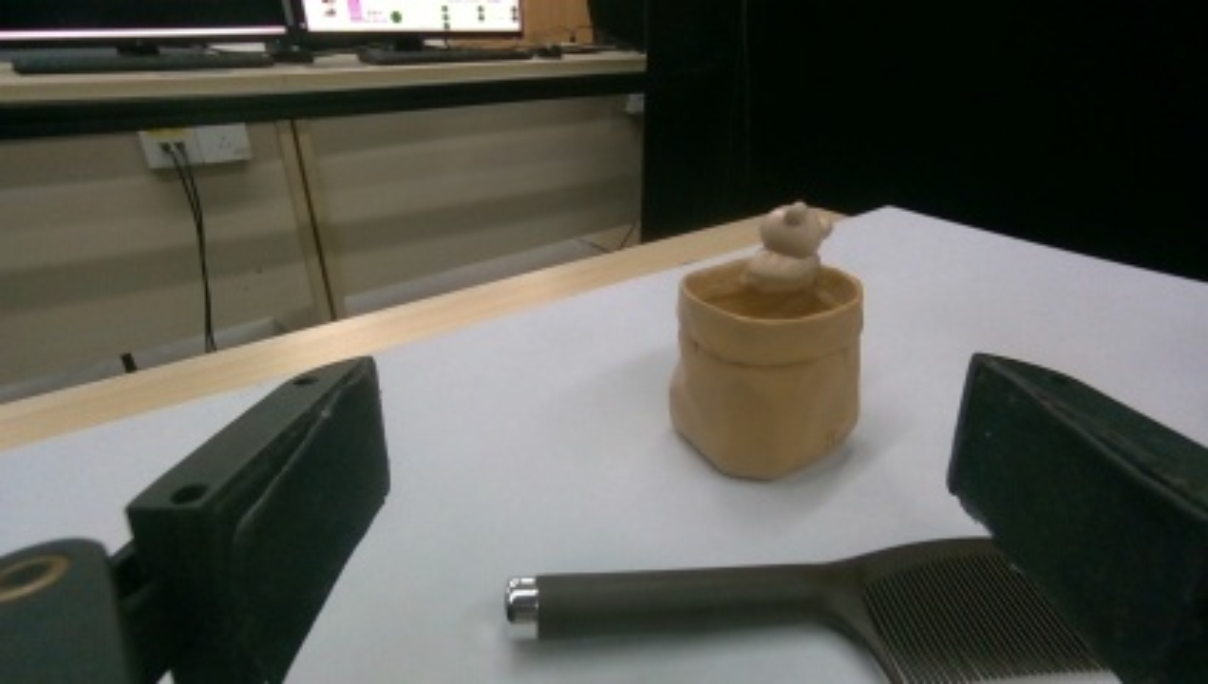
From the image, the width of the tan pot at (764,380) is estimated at 0.077 m.
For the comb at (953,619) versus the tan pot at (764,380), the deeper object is the tan pot.
